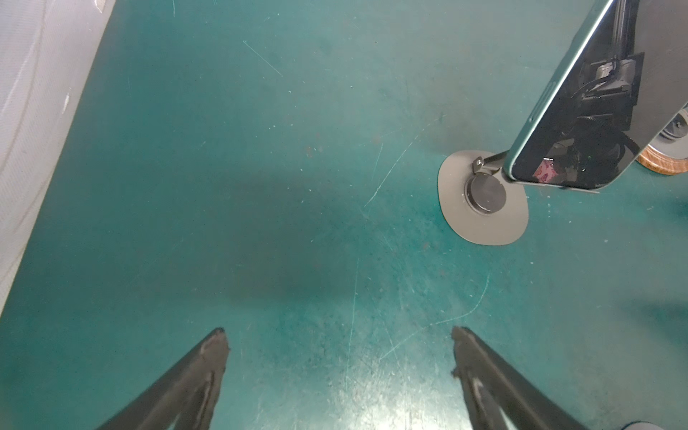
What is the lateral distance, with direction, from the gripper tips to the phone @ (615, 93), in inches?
5.5 inches right
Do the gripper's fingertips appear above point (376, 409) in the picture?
yes
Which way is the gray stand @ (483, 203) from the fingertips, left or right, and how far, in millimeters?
126 millimeters right
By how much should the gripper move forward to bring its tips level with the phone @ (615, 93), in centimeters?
6.9 centimeters
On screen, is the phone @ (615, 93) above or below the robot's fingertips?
above
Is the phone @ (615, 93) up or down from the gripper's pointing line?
up
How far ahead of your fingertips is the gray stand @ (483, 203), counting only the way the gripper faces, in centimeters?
12.4 centimeters
